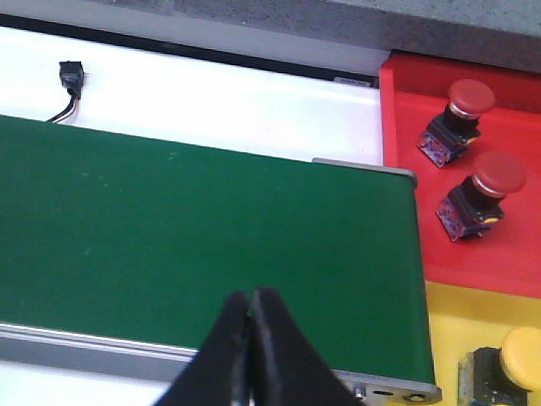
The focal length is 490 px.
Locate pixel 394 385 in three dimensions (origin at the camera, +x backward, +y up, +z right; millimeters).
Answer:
(-280, -101, 68)

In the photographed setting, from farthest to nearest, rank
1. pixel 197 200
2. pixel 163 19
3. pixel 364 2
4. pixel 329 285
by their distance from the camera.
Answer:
pixel 163 19 → pixel 364 2 → pixel 197 200 → pixel 329 285

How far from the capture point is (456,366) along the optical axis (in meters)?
0.36

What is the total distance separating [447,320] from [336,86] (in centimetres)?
25.9

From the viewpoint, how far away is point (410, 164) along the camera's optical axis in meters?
0.47

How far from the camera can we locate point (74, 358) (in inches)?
11.77

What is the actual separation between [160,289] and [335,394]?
23.3 cm

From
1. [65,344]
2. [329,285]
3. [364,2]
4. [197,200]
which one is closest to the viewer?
[65,344]

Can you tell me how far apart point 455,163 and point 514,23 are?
13.4 centimetres

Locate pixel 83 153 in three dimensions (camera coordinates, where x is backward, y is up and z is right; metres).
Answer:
(-0.339, 0.034, -0.130)

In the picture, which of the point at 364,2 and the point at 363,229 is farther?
the point at 364,2

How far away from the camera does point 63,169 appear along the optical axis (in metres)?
0.33

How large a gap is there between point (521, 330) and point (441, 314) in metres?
0.08

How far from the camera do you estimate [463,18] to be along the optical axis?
450 millimetres

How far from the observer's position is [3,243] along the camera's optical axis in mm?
295

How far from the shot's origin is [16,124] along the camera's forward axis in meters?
0.34

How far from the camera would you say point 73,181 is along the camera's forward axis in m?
0.33

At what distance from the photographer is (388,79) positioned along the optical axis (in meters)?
0.49

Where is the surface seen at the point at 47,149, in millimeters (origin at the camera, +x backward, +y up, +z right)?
(-337, 37, -155)

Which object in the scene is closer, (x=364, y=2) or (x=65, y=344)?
(x=65, y=344)

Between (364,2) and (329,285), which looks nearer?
(329,285)

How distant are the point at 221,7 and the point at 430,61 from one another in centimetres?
20.8

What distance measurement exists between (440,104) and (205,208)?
30.9 cm
